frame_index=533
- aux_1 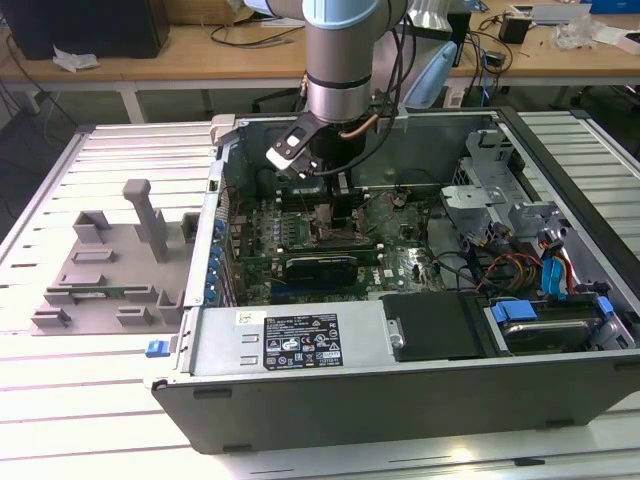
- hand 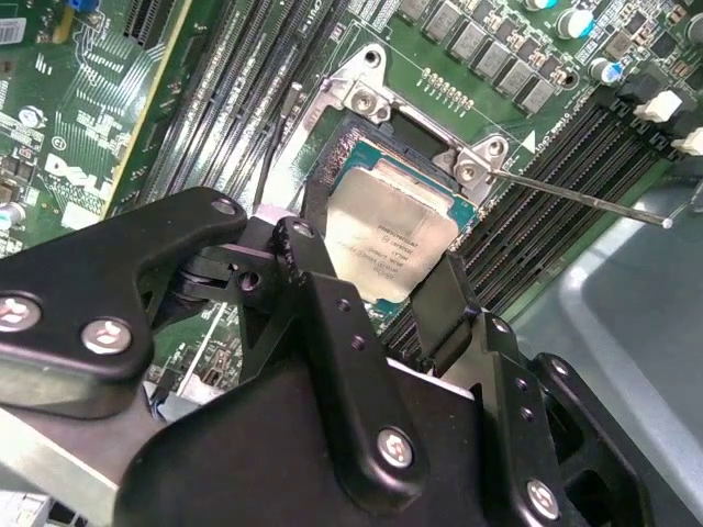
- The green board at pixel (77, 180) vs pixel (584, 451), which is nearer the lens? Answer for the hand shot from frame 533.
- pixel (584, 451)
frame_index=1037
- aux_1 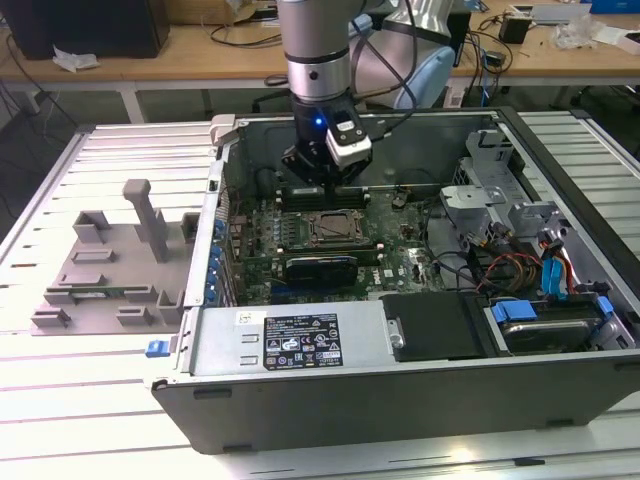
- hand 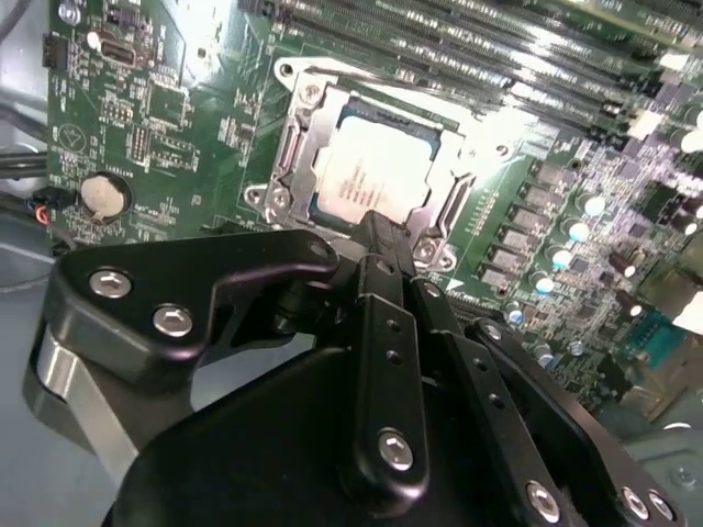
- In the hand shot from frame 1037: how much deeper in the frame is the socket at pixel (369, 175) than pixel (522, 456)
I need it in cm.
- 11.0 centimetres
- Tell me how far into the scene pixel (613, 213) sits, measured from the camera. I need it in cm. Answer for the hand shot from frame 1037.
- 19.2 centimetres
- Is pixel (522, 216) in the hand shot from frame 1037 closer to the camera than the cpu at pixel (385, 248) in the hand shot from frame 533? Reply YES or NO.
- NO
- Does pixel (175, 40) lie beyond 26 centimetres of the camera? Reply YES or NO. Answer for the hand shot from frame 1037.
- NO
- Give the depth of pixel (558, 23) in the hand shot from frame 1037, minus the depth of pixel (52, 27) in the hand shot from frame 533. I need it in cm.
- 3.1 centimetres
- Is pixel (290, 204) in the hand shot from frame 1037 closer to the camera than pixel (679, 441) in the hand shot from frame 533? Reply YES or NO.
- NO
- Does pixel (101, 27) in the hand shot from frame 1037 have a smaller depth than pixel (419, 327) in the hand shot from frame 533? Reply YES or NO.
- NO
